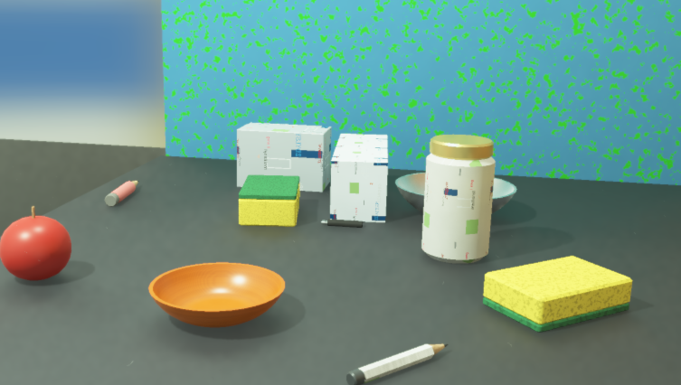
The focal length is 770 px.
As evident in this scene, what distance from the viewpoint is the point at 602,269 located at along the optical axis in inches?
26.14

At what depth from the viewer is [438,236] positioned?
75.0cm

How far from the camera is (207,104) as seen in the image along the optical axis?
49.23 inches

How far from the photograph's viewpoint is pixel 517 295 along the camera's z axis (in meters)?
0.615

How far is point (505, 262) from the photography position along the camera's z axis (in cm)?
76.2

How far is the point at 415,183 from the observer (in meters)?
0.972

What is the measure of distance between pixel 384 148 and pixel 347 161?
92 millimetres

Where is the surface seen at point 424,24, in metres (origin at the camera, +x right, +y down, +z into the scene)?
(0.127, -0.254, 1.170)

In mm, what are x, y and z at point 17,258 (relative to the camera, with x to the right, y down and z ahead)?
(-275, 57, 650)

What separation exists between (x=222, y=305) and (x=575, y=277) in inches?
11.50

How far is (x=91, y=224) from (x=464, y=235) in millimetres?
409

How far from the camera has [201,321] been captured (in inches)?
22.35

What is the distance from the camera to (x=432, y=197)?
29.45 inches

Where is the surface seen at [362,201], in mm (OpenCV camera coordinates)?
(25, 11, 882)

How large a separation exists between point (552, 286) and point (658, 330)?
8.9cm

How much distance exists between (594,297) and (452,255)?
6.25 inches

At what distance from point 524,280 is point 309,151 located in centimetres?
44.0

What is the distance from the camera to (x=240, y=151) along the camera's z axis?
1.023 meters
